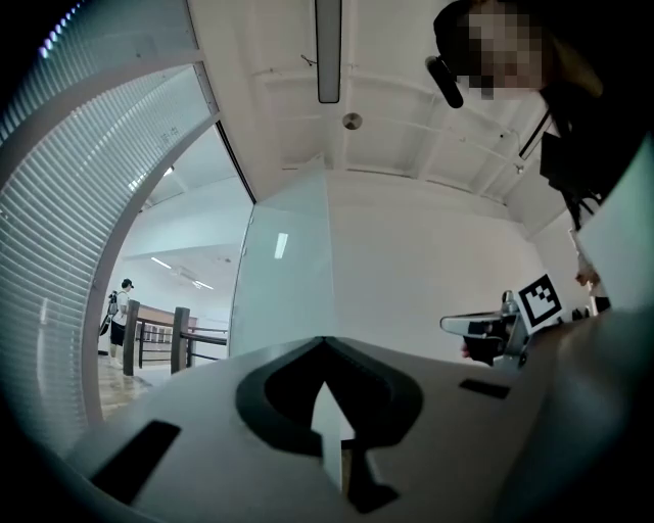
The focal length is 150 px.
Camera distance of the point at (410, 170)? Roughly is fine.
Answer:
239 cm
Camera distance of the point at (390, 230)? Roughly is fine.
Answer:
171 cm
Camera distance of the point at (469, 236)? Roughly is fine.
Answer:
172 cm
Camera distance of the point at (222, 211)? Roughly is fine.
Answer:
209 cm
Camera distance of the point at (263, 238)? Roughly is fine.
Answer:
112 cm
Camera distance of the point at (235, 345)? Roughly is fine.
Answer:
89 cm
